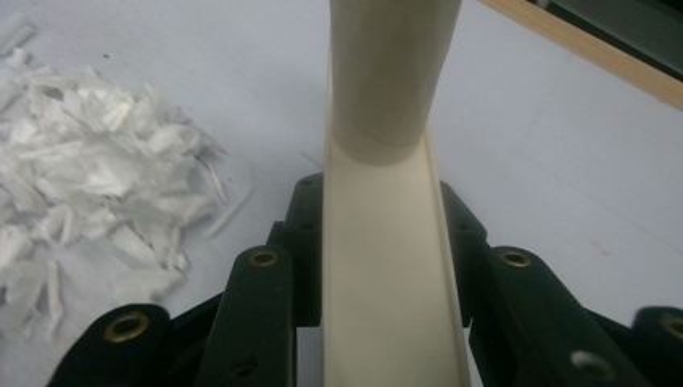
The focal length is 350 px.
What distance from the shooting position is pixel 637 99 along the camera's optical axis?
11.16 inches

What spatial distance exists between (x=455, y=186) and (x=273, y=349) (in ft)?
0.56

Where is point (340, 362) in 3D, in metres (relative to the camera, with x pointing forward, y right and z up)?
(0.066, 0.000, -0.032)

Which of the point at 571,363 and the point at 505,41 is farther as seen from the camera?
the point at 505,41

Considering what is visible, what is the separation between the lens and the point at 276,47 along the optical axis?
0.773 ft

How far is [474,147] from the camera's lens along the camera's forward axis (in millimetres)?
220

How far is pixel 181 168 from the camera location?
0.568ft

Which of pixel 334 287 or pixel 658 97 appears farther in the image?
pixel 658 97

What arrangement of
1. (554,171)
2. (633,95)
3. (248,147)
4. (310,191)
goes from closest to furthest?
1. (310,191)
2. (248,147)
3. (554,171)
4. (633,95)

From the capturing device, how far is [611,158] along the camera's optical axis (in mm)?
239

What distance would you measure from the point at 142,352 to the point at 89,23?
0.24 m

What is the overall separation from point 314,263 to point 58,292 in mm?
120

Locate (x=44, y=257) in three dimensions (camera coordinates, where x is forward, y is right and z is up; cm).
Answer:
(14.0, -12.0, -2.6)

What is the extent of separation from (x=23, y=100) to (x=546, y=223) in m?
0.29

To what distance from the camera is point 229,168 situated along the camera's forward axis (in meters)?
0.18

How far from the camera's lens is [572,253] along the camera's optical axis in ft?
0.63

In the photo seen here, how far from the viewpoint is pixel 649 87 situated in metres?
0.31
